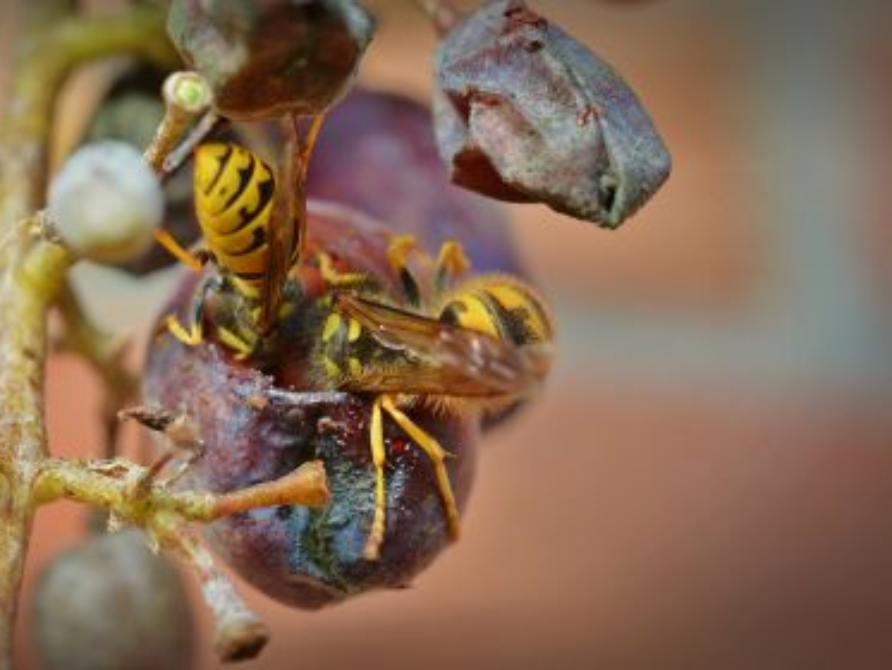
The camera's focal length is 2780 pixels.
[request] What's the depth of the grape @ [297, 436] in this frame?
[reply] Estimated at 11.8 centimeters.
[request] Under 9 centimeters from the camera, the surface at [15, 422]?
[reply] no
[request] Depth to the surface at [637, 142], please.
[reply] Depth: 11.3 centimeters.
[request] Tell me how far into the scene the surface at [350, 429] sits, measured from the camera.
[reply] Approximately 11.8 centimeters.
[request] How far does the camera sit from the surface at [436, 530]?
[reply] I'd estimate 12.1 centimeters.
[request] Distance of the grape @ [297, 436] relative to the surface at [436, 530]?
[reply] Looks like 0.8 centimeters.
